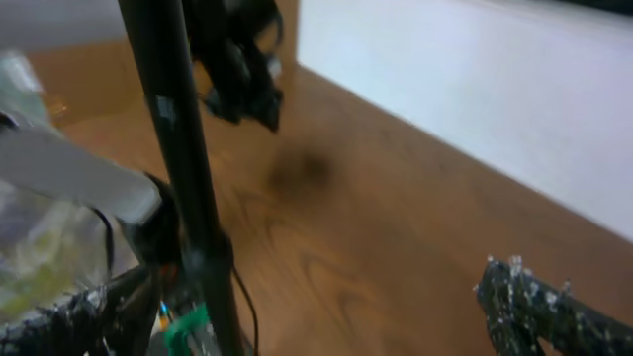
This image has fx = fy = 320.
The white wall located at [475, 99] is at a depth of 81.1 cm.
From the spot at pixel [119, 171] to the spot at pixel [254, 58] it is 23.3 cm.
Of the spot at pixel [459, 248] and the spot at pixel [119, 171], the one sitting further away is the spot at pixel [459, 248].
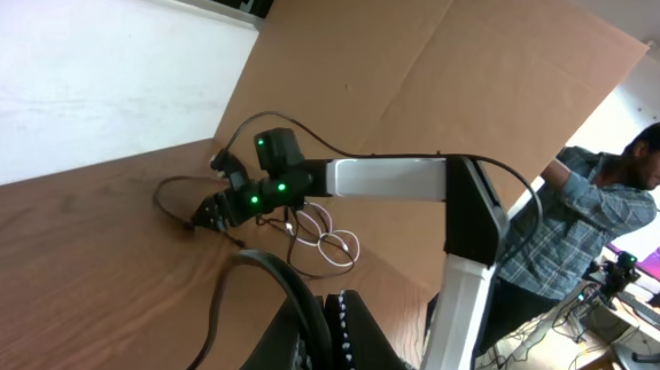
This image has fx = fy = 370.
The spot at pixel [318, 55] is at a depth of 100.0 cm.
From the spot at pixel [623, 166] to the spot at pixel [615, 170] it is 2.6 cm.
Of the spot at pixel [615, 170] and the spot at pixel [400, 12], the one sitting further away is the spot at pixel [615, 170].
